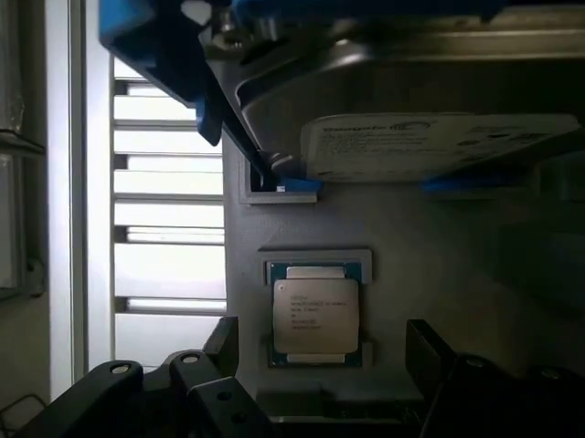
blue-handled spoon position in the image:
not in the image
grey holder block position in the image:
366,265
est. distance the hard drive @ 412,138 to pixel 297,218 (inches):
4.2
